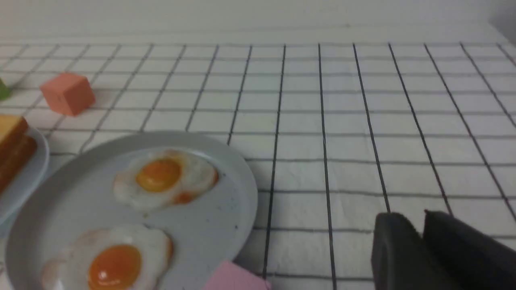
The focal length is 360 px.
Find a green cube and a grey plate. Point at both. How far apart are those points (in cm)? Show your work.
Green cube: pixel (4, 90), depth ≈ 43.6 cm
Grey plate: pixel (70, 208), depth ≈ 30.6 cm
Difference in the image plane ≈ 19.1 cm
Depth difference = 43.6 − 30.6 = 13.0 cm
Total distance = √(difference in the image plane² + depth difference²) = √(19.1² + 13.0²) = 23.1 cm
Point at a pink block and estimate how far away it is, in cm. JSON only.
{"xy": [231, 278], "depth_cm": 21.8}
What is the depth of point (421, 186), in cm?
31.1
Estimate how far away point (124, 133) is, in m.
0.384
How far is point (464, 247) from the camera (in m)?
0.087
